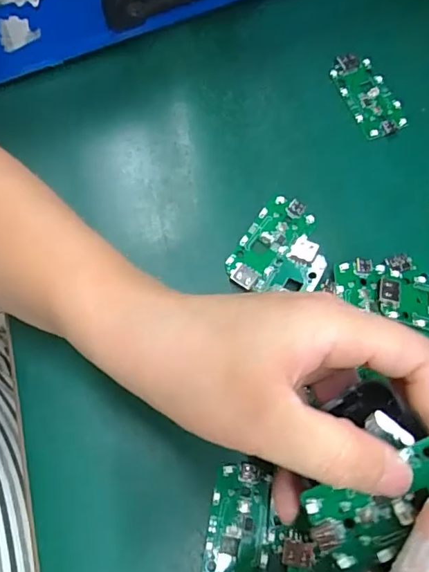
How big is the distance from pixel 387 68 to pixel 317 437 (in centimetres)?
28.5

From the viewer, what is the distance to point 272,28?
0.334m

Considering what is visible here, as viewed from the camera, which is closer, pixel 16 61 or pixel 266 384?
pixel 266 384

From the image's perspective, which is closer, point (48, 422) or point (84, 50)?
point (48, 422)

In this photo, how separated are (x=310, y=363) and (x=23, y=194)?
14.0cm

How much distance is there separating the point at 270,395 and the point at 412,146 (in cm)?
23.2

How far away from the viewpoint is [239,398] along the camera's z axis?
149 mm

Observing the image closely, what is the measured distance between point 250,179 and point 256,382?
0.578ft

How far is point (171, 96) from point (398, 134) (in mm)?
148

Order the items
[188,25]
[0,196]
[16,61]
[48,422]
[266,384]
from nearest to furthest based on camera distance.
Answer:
[266,384] < [0,196] < [48,422] < [16,61] < [188,25]

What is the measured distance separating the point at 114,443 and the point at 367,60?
294 millimetres

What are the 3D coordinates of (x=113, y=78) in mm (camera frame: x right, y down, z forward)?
(-67, -139, 323)

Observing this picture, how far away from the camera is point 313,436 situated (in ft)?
0.478

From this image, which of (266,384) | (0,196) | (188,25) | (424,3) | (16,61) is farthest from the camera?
(424,3)

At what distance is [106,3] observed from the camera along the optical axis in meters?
0.289

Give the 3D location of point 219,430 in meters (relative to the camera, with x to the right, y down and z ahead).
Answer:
(0.002, 0.046, 0.152)

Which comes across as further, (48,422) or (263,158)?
(263,158)

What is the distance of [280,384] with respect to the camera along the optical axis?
0.496ft

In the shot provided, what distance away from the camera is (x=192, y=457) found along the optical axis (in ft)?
0.795

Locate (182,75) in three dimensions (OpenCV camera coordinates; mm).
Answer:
(-21, -138, 317)

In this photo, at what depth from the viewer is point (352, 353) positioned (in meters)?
0.161

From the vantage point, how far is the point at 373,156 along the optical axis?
0.310 m

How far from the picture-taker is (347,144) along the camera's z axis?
1.026 ft
